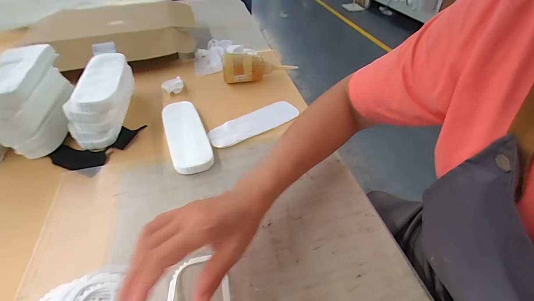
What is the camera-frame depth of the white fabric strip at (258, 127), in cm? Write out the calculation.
Opposite edges: (210, 142), (294, 106)
Physical size across the view ~ 18.4 cm
Size in pixels = sqrt((294 - 210)**2 + (142 - 106)**2) = 91 px
Focal length ~ 260 px
Depth = focal length * physical size / size in pixels = 260 * 18.4 / 91 = 52.6 cm
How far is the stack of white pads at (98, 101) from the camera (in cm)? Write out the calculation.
Opposite edges: (117, 52), (85, 149)
Physical size across the view ~ 20.1 cm
Size in pixels = sqrt((117 - 85)**2 + (149 - 52)**2) = 102 px
Depth = focal length * physical size / size in pixels = 260 * 20.1 / 102 = 51.2 cm
